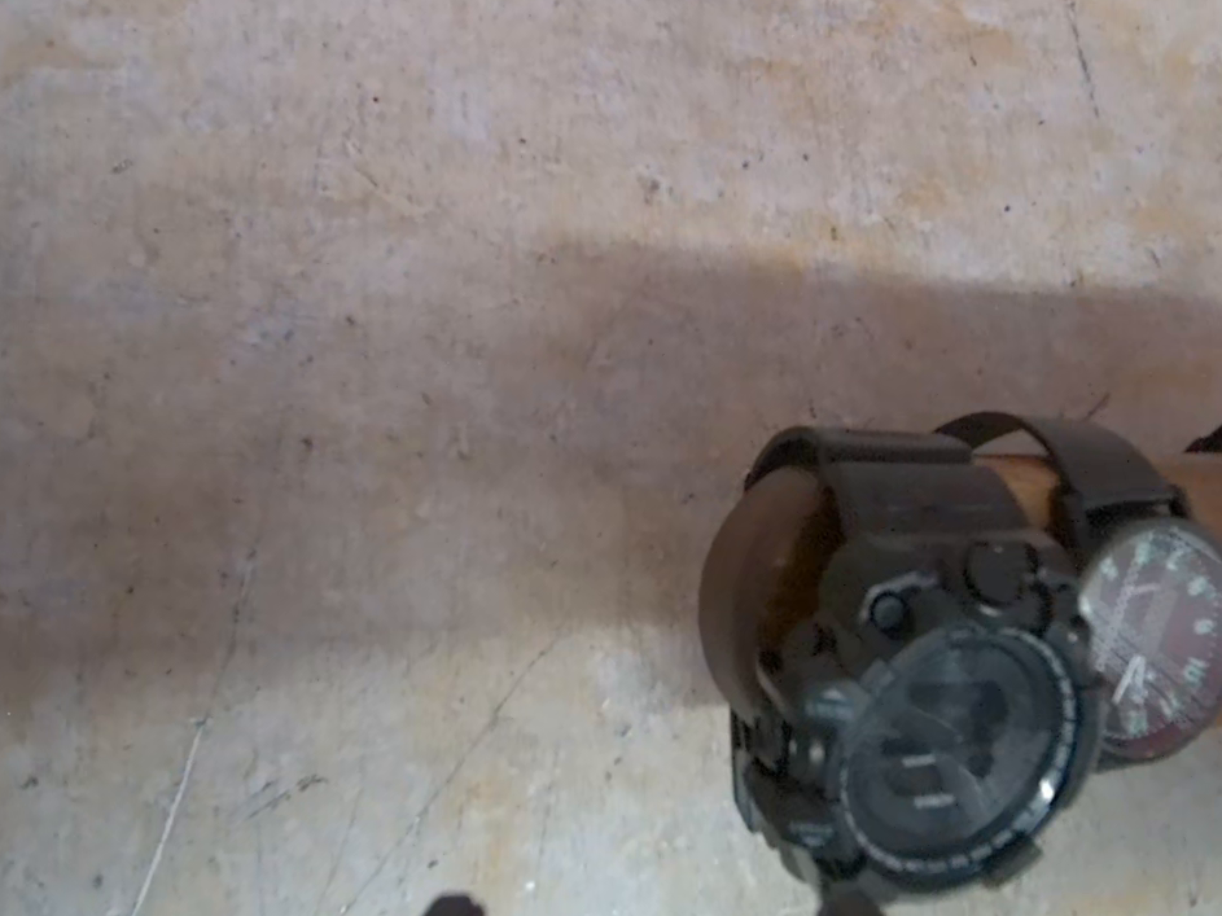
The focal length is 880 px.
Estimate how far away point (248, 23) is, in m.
0.213
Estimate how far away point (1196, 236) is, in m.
0.298
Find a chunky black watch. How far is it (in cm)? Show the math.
Position in the image: (920, 727)
Endpoints: (761, 653), (1091, 673)
Size in pixels = √((1091 - 761)² + (673 - 653)²) = 331 px
Actual size ≈ 4.6 cm
Distance from the camera = focal length · actual size / size in pixels = 880 · 4.6 / 331 = 12.2 cm
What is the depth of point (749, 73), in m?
0.255
